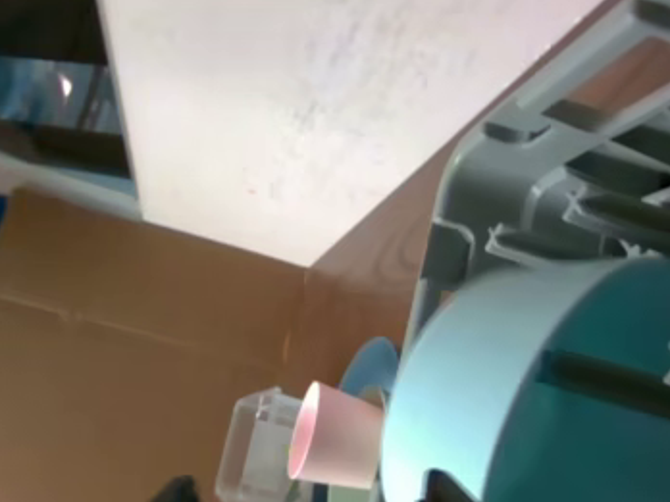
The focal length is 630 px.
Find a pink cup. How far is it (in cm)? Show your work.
Location: (335, 435)
Endpoints: (328, 483), (346, 394)
Span in pixels = sqrt((346 - 328)**2 + (483 - 394)**2) = 91 px
Real span ~ 6.5 cm
Distance = focal length * real span / span in pixels = 630 * 6.5 / 91 = 45.0 cm
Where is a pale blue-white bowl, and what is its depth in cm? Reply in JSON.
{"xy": [580, 470], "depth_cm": 21.5}
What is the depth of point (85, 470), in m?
1.177
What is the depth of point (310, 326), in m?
1.089
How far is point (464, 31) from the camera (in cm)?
47.0
